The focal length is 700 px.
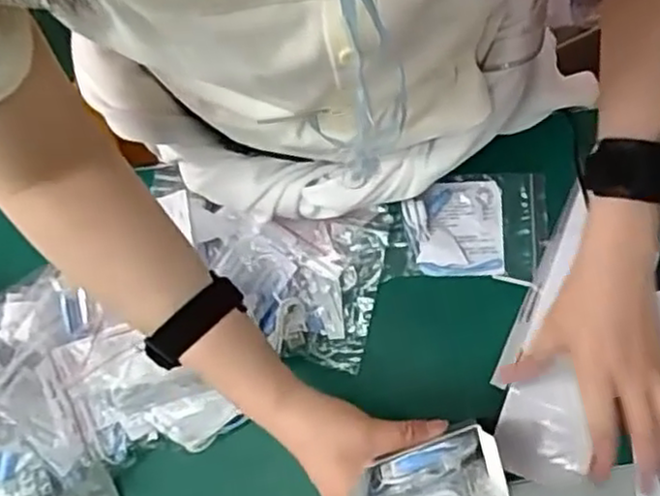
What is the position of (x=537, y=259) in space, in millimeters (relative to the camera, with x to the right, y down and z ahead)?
(171, 9, 555)

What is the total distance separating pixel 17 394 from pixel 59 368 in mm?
32

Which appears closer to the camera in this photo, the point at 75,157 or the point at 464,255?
the point at 75,157

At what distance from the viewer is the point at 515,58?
0.465 meters

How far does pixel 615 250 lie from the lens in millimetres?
391

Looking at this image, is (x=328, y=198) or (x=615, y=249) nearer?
(x=615, y=249)

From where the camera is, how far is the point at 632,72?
40.1 cm

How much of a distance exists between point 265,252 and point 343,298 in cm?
7.1

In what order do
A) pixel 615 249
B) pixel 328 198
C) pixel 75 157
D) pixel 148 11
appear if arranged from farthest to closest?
pixel 328 198 > pixel 75 157 > pixel 615 249 > pixel 148 11

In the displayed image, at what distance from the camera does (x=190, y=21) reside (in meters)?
0.280

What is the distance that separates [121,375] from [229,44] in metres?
0.352

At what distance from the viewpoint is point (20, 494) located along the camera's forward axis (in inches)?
21.95

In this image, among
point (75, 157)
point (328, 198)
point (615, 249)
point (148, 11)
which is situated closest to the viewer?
point (148, 11)

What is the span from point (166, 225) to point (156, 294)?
0.156 ft

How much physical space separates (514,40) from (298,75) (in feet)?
0.697

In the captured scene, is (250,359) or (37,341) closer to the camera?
(250,359)

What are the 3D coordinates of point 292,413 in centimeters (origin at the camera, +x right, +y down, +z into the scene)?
(-2.1, 10.5, 45.7)

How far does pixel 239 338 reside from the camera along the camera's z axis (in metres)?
0.469

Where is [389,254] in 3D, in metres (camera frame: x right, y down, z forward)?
(0.051, 0.005, 0.576)

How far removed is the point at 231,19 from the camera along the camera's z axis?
28.2 cm

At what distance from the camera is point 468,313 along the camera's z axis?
2.081 feet

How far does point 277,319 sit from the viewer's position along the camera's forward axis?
573mm

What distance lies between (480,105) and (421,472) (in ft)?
0.775
